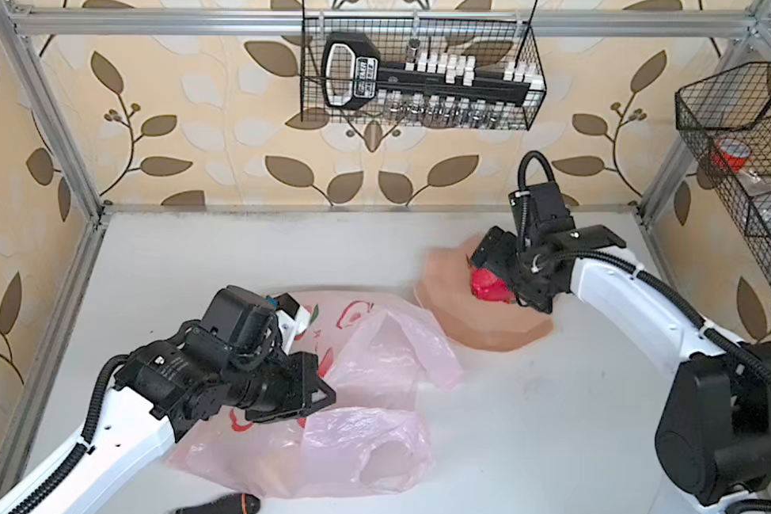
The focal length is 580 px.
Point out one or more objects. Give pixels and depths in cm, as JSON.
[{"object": "black socket set holder", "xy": [355, 74], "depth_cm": 85.5}, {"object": "black orange screwdriver", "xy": [228, 508], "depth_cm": 82.0}]
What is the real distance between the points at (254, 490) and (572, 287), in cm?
49.9
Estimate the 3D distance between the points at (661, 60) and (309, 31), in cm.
60.4
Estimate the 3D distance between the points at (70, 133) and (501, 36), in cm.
80.8
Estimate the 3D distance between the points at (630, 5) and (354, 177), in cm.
56.2
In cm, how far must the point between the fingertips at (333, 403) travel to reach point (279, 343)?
13.7
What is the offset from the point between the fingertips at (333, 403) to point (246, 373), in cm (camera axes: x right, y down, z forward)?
-9.1, -5.9, -11.9
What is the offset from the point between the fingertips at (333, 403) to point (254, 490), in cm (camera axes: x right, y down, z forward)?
-11.0, 13.9, 7.7
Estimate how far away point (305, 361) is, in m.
0.650
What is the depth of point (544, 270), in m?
0.677
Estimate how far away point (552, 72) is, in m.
1.023
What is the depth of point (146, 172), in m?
1.198
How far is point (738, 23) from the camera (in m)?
0.919
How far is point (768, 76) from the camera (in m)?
0.937
